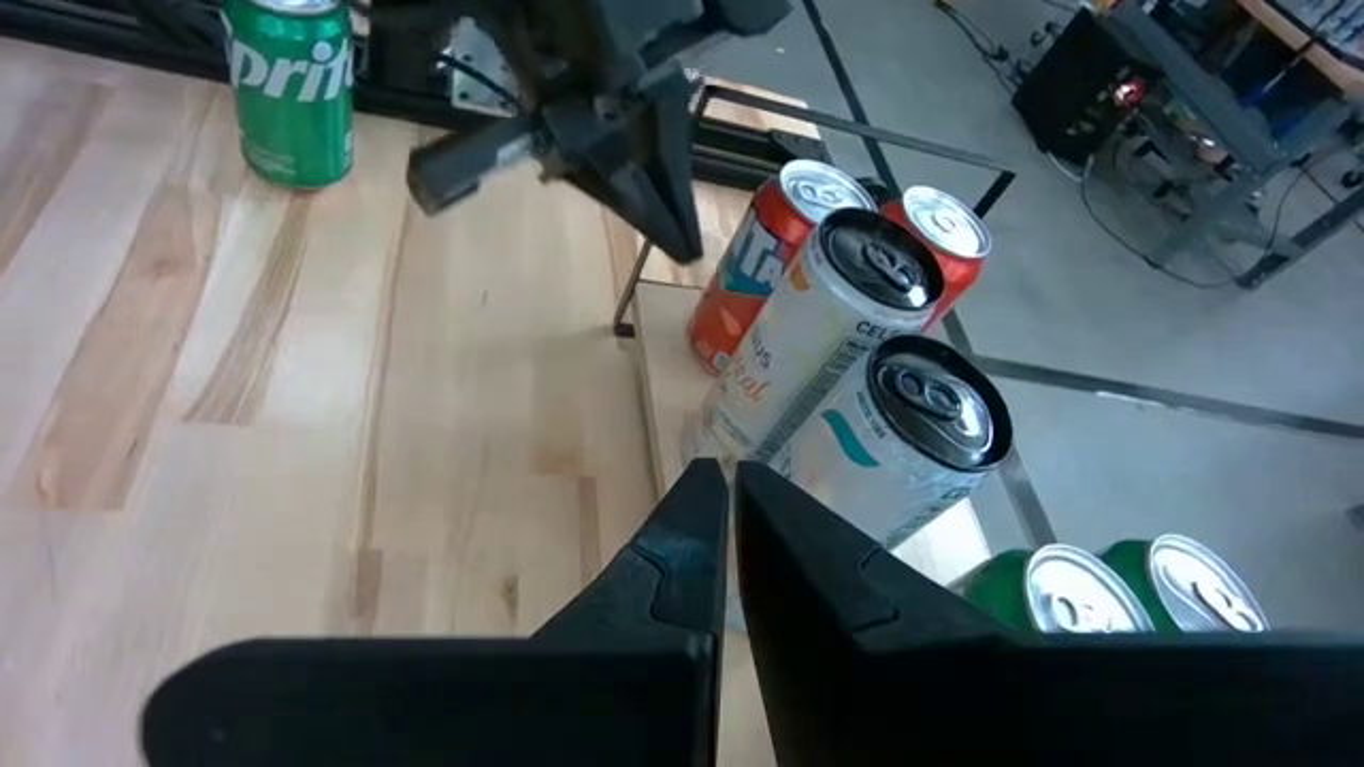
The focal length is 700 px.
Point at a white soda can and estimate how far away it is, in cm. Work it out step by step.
Position in the image: (898, 446)
Endpoints: (839, 386), (964, 497)
Size in pixels = √((964 − 839)² + (497 − 386)²) = 167 px
Physical size ≈ 5.3 cm
Distance from the camera = focal length × physical size ÷ size in pixels = 700 × 5.3 ÷ 167 = 22.2 cm
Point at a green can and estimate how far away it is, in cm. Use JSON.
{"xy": [1190, 589], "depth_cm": 25.8}
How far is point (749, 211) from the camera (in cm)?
34.8
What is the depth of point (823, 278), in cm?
25.7
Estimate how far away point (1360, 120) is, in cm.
268.3
